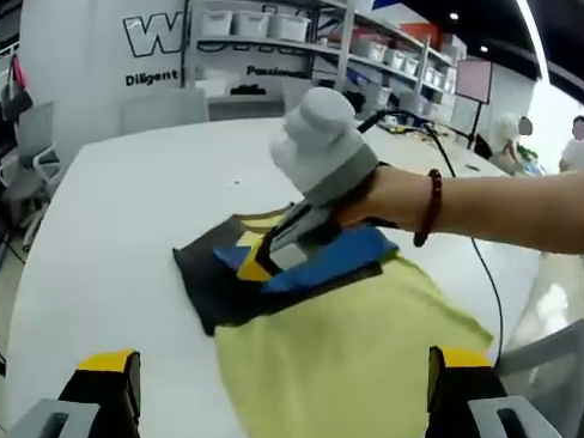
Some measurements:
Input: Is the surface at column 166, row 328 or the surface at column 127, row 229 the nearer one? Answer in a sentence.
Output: Of the surface at column 166, row 328 and the surface at column 127, row 229, the camera is closer to the surface at column 166, row 328.
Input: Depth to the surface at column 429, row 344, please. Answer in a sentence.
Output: From where the picture was taken, the surface at column 429, row 344 is about 28 cm away.
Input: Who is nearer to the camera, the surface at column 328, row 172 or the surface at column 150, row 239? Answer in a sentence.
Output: Depth-wise, of the surface at column 328, row 172 and the surface at column 150, row 239, the nearer is the surface at column 328, row 172.
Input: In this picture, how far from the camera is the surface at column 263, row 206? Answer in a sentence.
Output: The distance between the lens and the surface at column 263, row 206 is 49 cm.
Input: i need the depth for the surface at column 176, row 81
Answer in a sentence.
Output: In camera coordinates, the surface at column 176, row 81 has a depth of 212 cm.
